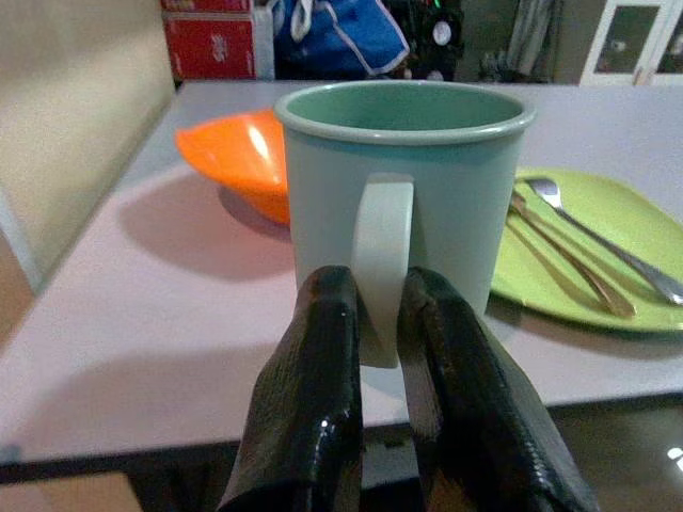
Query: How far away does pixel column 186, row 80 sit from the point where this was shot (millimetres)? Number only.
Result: 754
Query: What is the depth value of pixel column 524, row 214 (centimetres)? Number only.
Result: 32.0
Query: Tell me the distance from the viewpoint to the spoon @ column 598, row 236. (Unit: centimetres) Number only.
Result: 29.3
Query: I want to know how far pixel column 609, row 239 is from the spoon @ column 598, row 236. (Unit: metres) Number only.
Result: 0.012
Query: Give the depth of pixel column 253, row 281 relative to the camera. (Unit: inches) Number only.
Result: 10.2
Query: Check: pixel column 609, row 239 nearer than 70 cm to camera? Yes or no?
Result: Yes
